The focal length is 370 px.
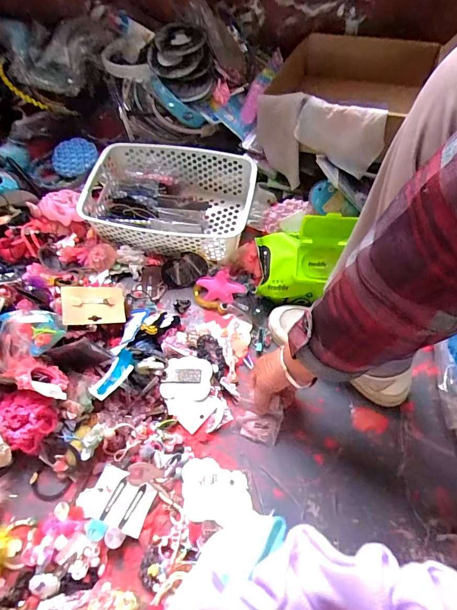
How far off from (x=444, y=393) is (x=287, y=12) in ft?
3.143

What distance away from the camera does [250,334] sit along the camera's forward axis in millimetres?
629

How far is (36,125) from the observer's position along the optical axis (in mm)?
859

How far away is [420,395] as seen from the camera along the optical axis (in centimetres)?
63.0

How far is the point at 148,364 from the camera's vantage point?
0.576m

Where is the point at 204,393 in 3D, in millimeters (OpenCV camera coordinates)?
(-37, 133, 567)

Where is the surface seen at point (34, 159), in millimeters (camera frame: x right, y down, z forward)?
(-430, -321, 828)

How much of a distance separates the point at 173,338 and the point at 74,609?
1.164 feet

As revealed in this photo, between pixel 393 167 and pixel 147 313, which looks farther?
pixel 147 313

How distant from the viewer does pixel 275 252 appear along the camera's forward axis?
0.633m

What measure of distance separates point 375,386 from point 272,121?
1.518 ft

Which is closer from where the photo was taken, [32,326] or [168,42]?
[32,326]

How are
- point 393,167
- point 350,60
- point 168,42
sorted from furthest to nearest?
point 350,60 → point 168,42 → point 393,167

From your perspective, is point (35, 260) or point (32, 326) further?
point (35, 260)

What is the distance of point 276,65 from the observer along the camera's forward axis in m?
0.759

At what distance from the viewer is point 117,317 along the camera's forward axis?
61.6 cm

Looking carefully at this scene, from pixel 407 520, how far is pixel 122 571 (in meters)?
0.390

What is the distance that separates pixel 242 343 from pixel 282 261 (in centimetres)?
15.2

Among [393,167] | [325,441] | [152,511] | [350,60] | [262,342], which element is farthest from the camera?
[350,60]

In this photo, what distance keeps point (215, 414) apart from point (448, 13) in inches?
41.02

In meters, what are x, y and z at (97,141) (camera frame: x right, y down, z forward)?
(-0.308, -0.384, 0.880)

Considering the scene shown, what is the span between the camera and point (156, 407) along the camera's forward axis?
0.566 m

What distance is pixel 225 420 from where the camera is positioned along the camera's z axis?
22.41 inches
